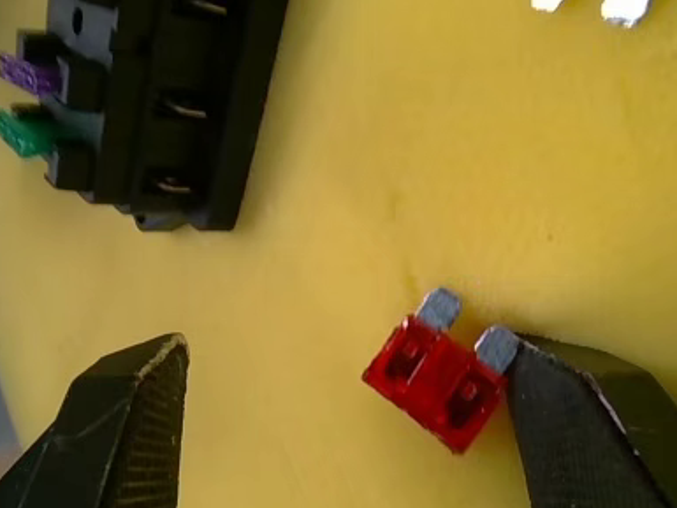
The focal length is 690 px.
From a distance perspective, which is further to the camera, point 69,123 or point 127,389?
point 69,123

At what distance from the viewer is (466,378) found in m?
0.10

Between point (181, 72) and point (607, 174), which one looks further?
point (181, 72)

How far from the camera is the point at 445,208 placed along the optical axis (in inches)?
4.10

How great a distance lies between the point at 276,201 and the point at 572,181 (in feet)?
0.20

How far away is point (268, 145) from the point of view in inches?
5.27

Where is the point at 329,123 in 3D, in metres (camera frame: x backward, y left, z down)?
(-0.122, 0.002, -0.022)

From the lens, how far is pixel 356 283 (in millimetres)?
118

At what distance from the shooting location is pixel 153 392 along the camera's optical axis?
3.27 inches

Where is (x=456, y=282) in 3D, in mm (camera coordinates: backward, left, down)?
(-102, -17, 4)

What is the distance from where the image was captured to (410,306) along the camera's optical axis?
10.9 cm

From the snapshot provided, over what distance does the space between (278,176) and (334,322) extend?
0.100 feet

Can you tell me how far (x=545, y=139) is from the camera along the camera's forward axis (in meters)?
0.09

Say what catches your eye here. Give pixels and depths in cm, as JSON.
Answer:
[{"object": "red fuse", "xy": [433, 380], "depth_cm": 9.8}]

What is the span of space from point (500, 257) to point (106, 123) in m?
0.07

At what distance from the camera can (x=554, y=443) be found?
8.6 cm
